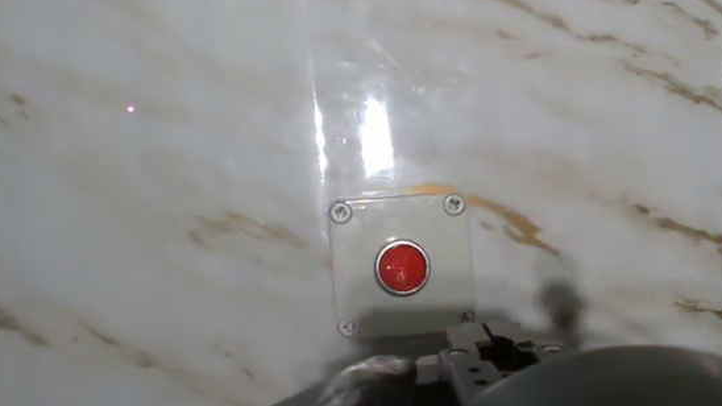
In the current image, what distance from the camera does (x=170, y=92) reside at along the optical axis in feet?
1.296

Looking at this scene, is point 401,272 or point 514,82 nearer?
point 401,272

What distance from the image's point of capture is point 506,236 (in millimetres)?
393

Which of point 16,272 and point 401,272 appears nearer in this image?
point 401,272

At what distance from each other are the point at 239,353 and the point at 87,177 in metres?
0.150

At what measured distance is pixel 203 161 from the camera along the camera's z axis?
1.292 ft

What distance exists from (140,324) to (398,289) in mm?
187

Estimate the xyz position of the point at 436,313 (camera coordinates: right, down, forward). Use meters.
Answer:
(0.039, 0.057, 0.306)

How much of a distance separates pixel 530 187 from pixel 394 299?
143 millimetres

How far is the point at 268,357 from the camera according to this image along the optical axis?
0.391 metres

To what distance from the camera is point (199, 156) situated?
394 millimetres

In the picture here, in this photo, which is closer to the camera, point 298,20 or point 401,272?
point 401,272

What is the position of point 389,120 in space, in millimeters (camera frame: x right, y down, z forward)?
(19, -55, 395)

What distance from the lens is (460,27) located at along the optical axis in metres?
0.397

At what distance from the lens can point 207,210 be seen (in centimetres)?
39.3

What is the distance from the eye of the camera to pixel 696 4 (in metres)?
0.397

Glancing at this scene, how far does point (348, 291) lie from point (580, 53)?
0.230 meters

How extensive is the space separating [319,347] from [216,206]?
114mm

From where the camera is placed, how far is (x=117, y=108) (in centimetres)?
39.5

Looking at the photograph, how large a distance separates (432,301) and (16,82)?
0.302m

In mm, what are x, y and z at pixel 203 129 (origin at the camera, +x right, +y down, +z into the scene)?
(-103, -48, 394)
